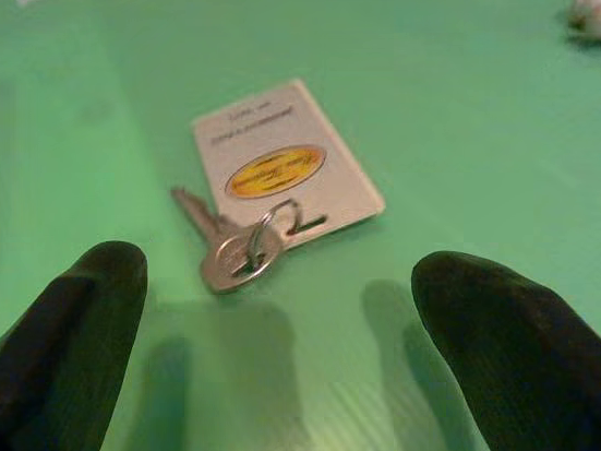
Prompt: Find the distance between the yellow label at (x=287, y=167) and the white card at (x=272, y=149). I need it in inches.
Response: Best guess: 0.5 in.

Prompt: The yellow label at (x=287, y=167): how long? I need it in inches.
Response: Somewhere around 1.6 in.

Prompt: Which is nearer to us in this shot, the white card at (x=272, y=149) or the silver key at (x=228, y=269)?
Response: Pretty sure it's the silver key.

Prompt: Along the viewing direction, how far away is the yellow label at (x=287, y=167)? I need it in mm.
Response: 170 mm from the camera.

